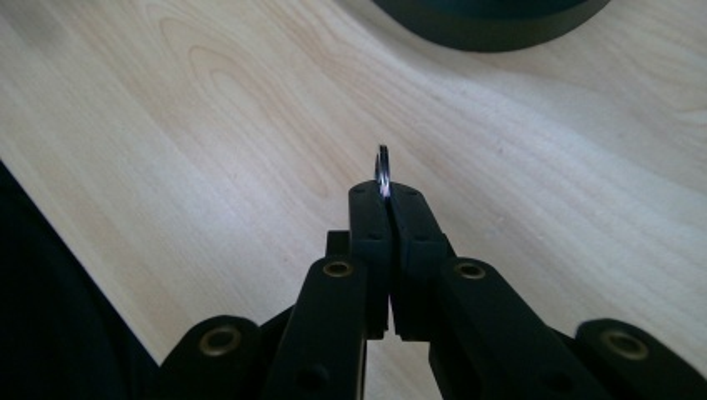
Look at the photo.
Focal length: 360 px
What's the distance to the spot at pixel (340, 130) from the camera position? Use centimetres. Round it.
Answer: 20 cm.
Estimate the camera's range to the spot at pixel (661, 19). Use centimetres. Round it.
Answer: 18 cm.
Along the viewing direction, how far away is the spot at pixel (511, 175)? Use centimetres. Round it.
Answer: 18 cm.
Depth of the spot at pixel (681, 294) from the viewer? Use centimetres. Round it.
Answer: 16 cm.
